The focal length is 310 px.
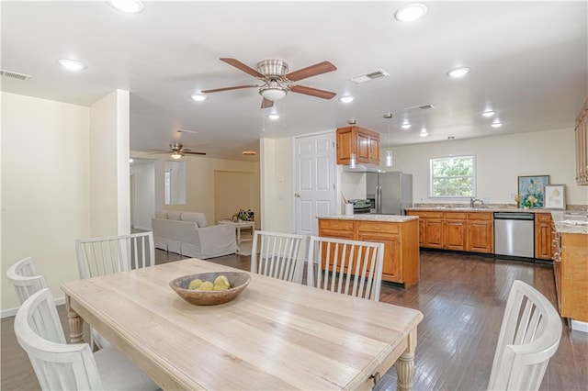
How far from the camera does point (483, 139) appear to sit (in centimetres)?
615

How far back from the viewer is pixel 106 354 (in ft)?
5.01

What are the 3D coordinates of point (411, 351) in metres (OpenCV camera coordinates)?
(0.46, 0.62, 1.21)

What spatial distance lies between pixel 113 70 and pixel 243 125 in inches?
89.8

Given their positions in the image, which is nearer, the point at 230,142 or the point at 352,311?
the point at 352,311

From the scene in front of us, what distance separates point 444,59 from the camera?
2.39m

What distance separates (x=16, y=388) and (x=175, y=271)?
1.24m

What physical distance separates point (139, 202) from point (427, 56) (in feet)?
31.2

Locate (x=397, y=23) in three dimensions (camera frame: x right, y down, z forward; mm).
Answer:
(632, -1054, 1871)

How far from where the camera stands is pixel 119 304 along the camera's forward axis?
1.43 metres

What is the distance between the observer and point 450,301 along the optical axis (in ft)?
11.2

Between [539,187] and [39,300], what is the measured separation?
23.0 feet

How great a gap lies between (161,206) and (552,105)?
845 centimetres

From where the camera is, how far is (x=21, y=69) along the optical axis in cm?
252

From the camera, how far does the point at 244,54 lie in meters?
2.27

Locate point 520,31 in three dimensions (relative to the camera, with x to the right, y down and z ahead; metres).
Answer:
(1.47, -1.06, 1.99)

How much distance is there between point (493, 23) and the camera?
189 centimetres

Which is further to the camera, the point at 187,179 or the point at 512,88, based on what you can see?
the point at 187,179

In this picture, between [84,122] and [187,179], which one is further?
[187,179]

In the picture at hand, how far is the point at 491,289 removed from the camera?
12.5ft

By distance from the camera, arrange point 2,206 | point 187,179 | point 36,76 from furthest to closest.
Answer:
1. point 187,179
2. point 2,206
3. point 36,76

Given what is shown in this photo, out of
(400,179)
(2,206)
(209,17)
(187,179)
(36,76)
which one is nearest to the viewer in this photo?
(209,17)

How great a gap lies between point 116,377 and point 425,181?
267 inches
